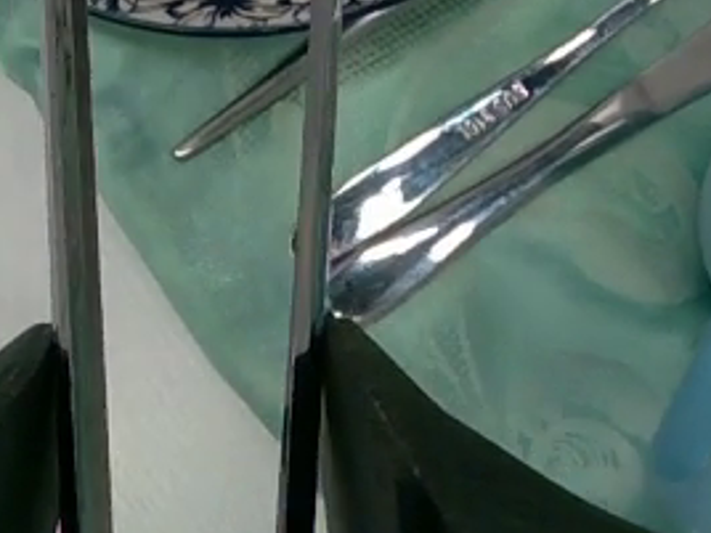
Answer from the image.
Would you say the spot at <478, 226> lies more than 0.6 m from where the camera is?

no

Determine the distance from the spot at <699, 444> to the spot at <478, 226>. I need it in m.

roughly 0.072 m

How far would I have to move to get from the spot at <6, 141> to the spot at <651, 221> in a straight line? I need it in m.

About 0.173 m.

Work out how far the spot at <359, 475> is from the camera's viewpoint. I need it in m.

Depth: 0.100 m.

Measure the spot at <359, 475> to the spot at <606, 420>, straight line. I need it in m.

Approximately 0.174 m.

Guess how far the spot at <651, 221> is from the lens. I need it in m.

Depth: 0.269 m.

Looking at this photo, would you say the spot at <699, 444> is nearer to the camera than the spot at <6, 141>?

yes

